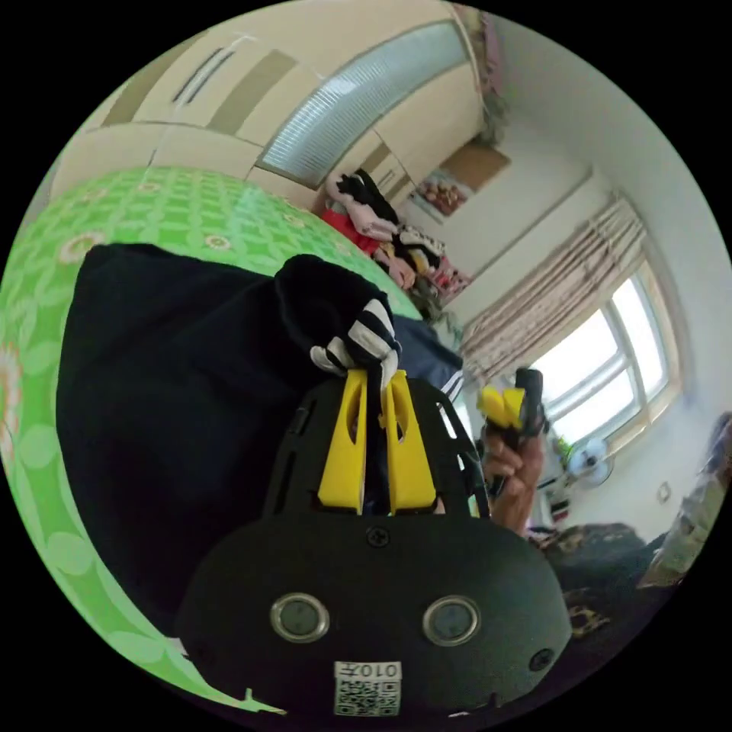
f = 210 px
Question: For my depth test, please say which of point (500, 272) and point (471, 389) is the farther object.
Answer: point (471, 389)

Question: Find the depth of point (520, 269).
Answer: 191 centimetres

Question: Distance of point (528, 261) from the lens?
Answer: 184 centimetres

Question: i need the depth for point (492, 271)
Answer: 210 centimetres

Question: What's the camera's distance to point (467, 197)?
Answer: 197 centimetres

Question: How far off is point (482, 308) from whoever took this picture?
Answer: 224 centimetres

